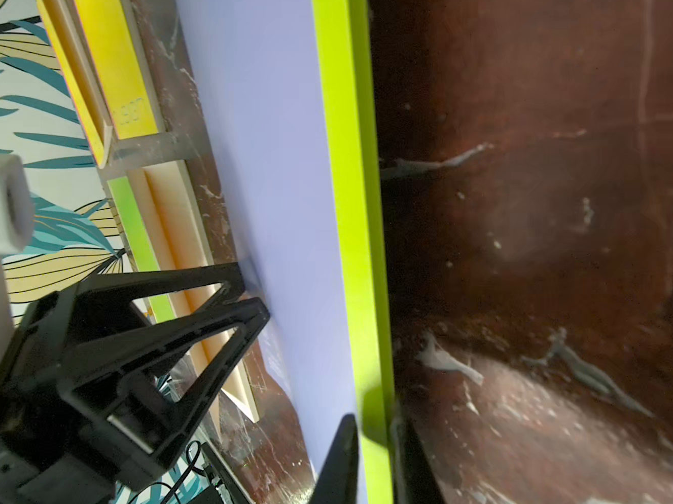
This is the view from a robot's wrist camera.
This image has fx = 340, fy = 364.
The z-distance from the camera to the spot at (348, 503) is 68 mm.
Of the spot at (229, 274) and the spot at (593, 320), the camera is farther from the spot at (229, 274).
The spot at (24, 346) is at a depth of 165 mm.
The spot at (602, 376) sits 74 mm from the camera.
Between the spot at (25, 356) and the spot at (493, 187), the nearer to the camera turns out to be the spot at (493, 187).
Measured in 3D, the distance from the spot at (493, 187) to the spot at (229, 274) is 173 mm.
